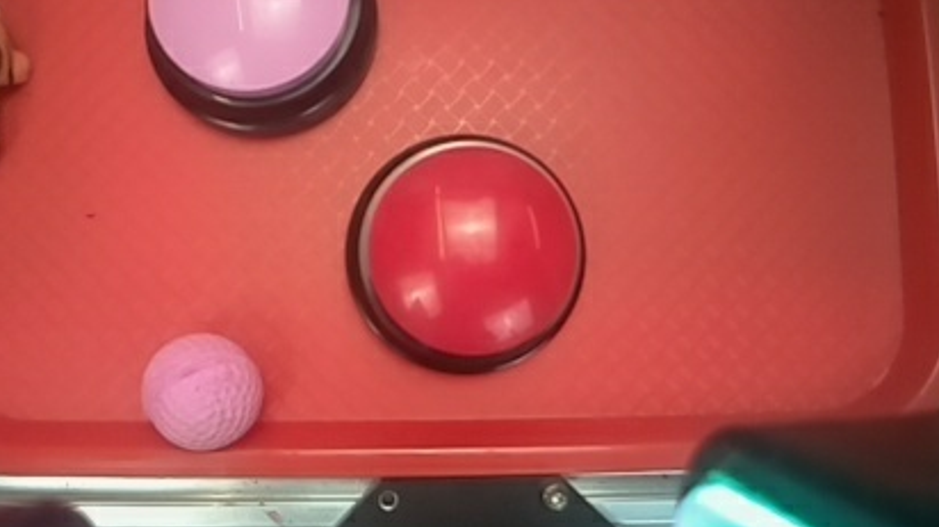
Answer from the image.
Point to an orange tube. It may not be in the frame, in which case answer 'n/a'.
n/a

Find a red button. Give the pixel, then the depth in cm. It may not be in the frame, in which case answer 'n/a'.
470,247, 24.7 cm

